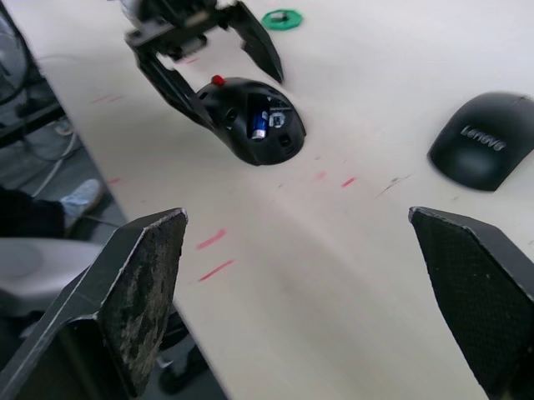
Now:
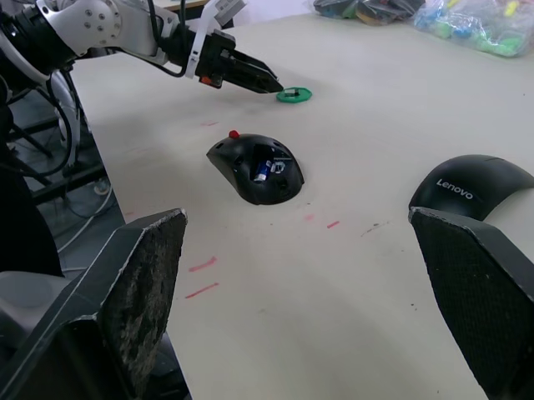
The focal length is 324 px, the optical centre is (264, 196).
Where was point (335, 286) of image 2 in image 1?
[359, 257]
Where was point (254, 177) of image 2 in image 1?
[251, 134]
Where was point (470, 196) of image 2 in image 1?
[498, 147]
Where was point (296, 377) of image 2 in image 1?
[331, 362]
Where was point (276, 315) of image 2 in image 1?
[300, 295]
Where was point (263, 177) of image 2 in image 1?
[261, 133]
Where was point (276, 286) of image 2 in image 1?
[295, 261]
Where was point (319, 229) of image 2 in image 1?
[332, 190]
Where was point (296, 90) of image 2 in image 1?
[284, 13]
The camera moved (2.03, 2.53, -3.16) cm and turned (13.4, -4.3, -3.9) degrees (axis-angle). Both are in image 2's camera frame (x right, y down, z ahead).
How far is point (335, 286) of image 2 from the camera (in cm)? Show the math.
Match in image 1: (359, 257)
Lens distortion: small
With the camera's turn undone = (359, 257) rotated by (-13.4, 4.3, 3.9) degrees = (387, 352)
Shift in y = 352 − 286 = 66 px
Pixels from centre = 352 − 196 = 156 px
Depth = (focal length × move down − pixels from centre × move ahead) ÷ shift = (324 × 2.53 − 156 × (-3.16)) ÷ 66 = (819.72 − (-492.96)) ÷ 66 = 1312.68 ÷ 66 = 19.9 cm
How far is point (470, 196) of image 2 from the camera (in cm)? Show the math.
Match in image 1: (498, 147)
Lens distortion: too large to triangulate
Depth ≈ 22.2 cm
